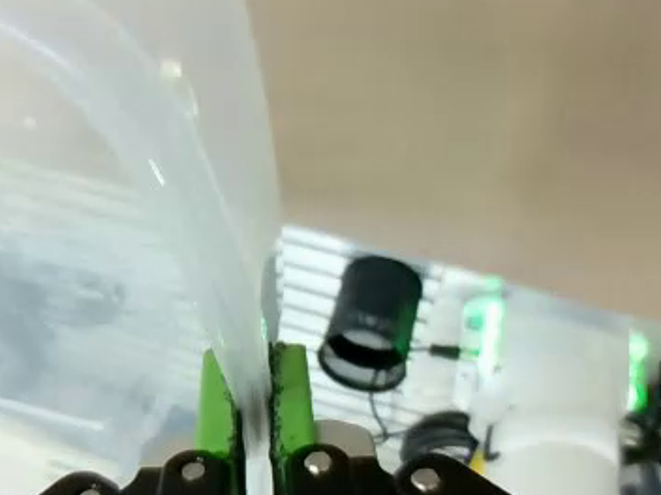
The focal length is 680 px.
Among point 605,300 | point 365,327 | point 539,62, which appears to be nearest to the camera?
point 539,62

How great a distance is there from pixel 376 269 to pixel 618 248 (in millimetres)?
259

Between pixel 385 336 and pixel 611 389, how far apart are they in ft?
0.653

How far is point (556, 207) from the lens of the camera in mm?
382

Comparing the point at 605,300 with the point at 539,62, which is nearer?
the point at 539,62

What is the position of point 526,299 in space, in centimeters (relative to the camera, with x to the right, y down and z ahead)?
(16.6, 4.3, 56.0)

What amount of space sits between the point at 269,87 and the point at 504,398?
0.311 metres

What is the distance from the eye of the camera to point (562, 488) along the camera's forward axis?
0.445 meters

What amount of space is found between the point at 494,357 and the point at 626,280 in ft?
0.581

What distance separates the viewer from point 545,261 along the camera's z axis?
40.9 cm

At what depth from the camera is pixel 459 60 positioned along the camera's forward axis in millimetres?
337

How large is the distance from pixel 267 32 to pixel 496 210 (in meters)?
0.165

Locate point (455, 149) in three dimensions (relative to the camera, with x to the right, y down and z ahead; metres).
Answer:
(0.070, -0.054, 0.372)

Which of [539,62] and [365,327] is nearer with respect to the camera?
[539,62]

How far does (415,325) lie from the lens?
610mm

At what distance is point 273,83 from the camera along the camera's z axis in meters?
0.371

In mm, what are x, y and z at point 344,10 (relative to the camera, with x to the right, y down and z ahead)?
(9, -120, 332)

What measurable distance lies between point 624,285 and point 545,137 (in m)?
0.120

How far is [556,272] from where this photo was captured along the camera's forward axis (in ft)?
1.352

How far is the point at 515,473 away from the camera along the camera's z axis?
461 mm

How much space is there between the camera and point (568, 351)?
0.527m

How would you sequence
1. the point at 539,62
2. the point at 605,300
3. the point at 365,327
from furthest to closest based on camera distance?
the point at 365,327 → the point at 605,300 → the point at 539,62
